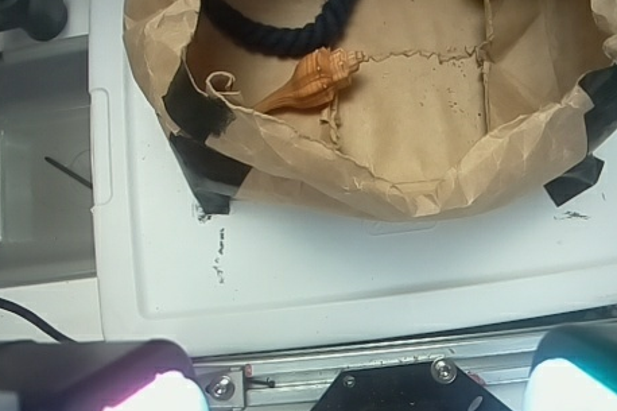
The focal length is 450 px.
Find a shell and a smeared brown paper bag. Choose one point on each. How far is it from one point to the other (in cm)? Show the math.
Shell: pixel (326, 70), depth ≈ 28.5 cm
Smeared brown paper bag: pixel (458, 117), depth ≈ 30.3 cm
Gap in the image plane ≈ 9.3 cm
Depth gap = 30.3 − 28.5 = 1.8 cm
Total distance = √(gap in the image plane² + depth gap²) = √(9.3² + 1.8²) = 9.5 cm
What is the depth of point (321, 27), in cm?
29.8
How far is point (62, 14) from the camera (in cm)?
30.7
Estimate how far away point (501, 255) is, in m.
0.294
